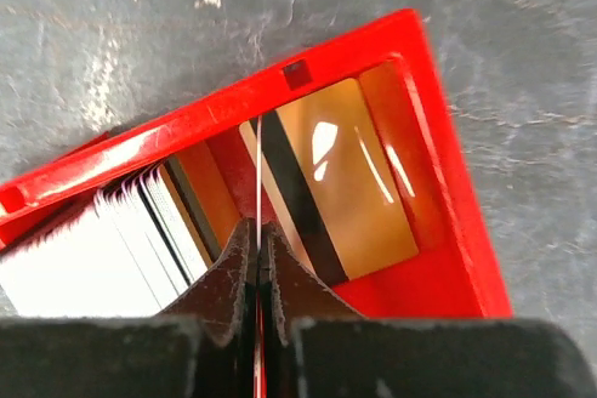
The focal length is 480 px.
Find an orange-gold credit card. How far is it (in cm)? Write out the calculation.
Location: (330, 186)
Edges: (274, 207), (388, 165)
Apparent size = √((388 − 274)² + (207 − 165)²) = 121 px
Real size ≈ 5.3 cm
Depth = focal length × real size / apparent size = 480 × 5.3 / 121 = 21.0 cm
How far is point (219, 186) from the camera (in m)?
0.204
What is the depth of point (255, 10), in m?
0.197
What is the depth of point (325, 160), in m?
0.205
